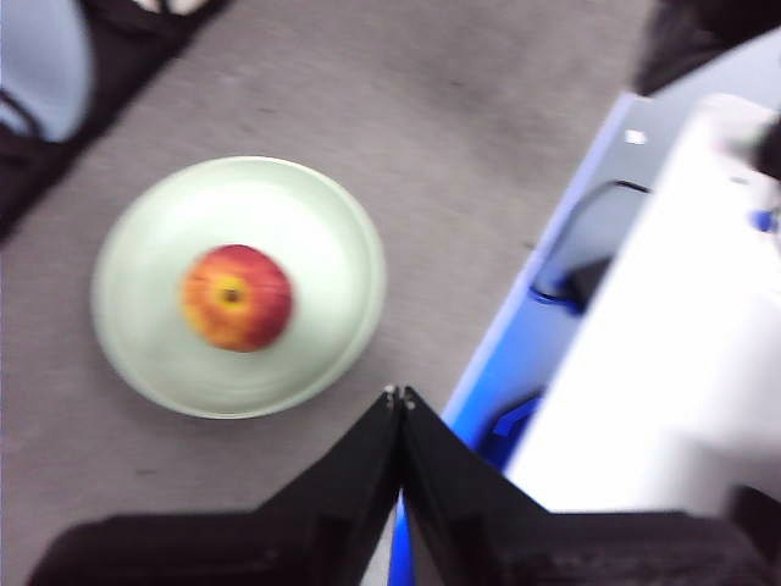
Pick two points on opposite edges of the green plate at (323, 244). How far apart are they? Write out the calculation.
True span ≈ 19.4 cm
Opposite edges: (238, 156), (238, 418)
Span in the image = 418 - 156 = 262 px
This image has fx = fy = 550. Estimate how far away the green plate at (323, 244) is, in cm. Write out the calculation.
Distance = focal length × true span / span in the image = 550 × 19.4 / 262 = 40.7 cm
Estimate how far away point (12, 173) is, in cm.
44.9
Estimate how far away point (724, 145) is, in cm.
43.8
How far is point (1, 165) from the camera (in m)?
0.454
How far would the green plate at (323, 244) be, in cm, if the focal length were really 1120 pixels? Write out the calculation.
Distance = focal length × true span / span in the image = 1120 × 19.4 / 262 = 82.9 cm
